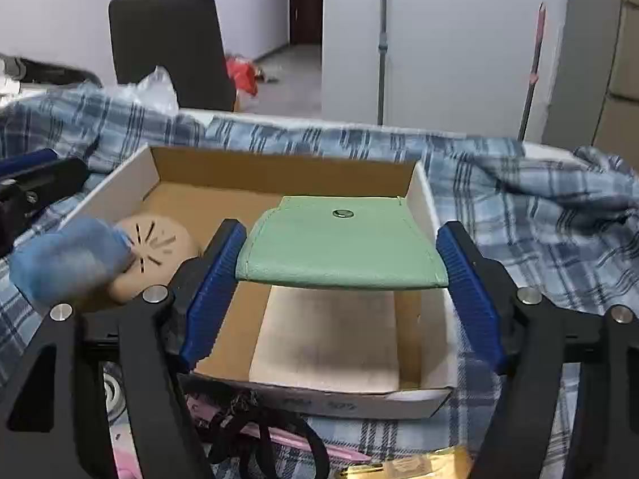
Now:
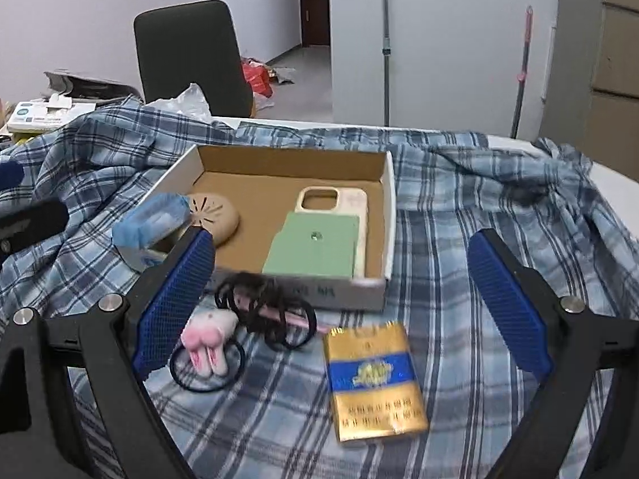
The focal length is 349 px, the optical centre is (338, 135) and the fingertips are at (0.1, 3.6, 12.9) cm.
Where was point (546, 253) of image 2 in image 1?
[629, 300]
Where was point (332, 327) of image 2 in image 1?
[351, 455]
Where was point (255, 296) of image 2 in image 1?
[224, 409]
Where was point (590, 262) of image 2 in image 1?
out of view
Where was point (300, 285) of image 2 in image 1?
[299, 397]
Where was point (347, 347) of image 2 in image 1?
out of view
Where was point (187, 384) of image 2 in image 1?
out of view
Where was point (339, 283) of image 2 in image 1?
[367, 397]
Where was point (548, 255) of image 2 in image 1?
[632, 303]
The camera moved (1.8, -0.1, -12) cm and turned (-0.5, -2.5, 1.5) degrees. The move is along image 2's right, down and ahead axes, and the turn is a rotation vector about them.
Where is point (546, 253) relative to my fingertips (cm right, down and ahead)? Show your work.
Same point in image 1: (629, 300)
Lens distortion: too large to triangulate
Depth by eye ≈ 26.7 cm
Right of the camera ≈ 19.3 cm
Down from the camera ≈ 10.9 cm
From the fingertips = (right, down, depth) − fingertips = (19.3, 10.9, 26.7) − (0.1, 3.6, 12.9) = (19.2, 7.3, 13.8) cm
Between the fingers? no
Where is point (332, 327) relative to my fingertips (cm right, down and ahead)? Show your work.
Same point in image 1: (351, 455)
Lens distortion: too large to triangulate
Depth by eye ≈ 23.2 cm
Right of the camera ≈ -0.4 cm
Down from the camera ≈ 14.3 cm
From the fingertips = (right, down, depth) − fingertips = (-0.4, 14.3, 23.2) − (0.1, 3.6, 12.9) = (-0.5, 10.7, 10.3) cm
Between the fingers? no
